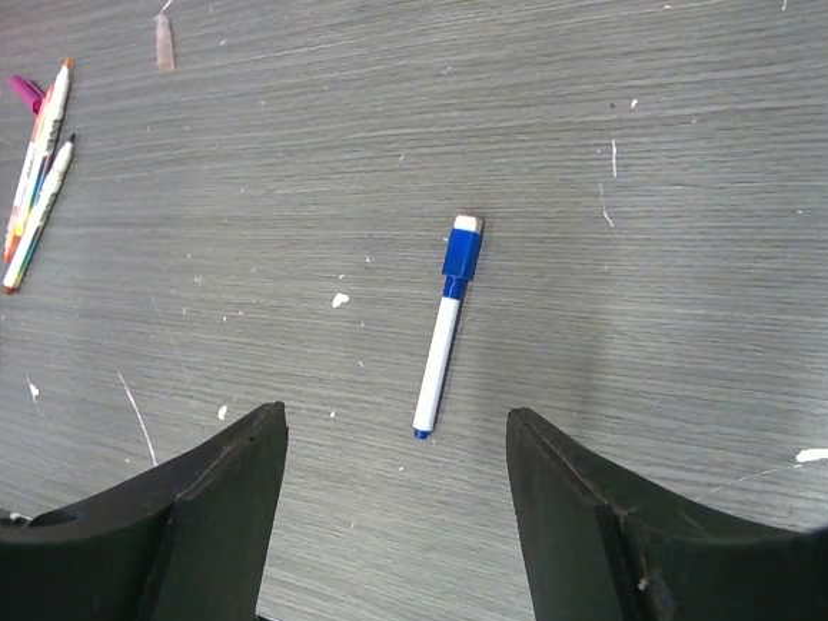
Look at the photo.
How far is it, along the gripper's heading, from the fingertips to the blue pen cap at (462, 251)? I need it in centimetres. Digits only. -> 12.4
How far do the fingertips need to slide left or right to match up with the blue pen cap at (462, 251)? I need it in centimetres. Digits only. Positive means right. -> +3.0
